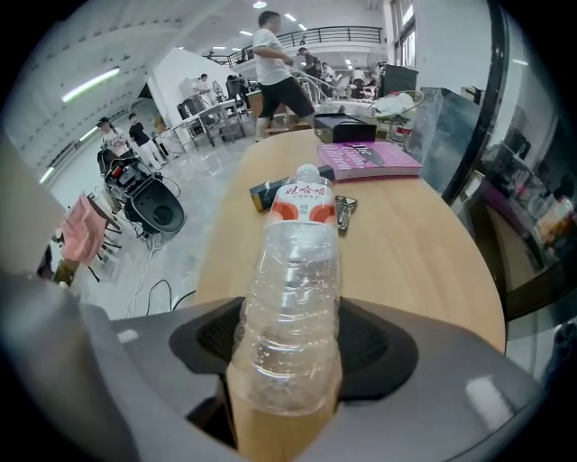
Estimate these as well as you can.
The camera's distance to the bench at column 405, row 263 comes out to 15.7 cm.
Compared with the book at column 365, row 157, point column 198, row 136 is farther from the lens by 239.7 cm.
In this image, the depth of point column 186, row 240 is roughly 88.7 cm.
Weighing point column 276, row 237 against point column 236, row 173 for camera distance, the nearer is point column 276, row 237.
The camera is separated from point column 406, row 241 by 17.5 cm.
Going straight from point column 236, row 173 to the bench at column 405, row 263 covers 44.8 cm.
Seen from the camera, point column 273, row 185 lies at a depth of 23.5 cm.
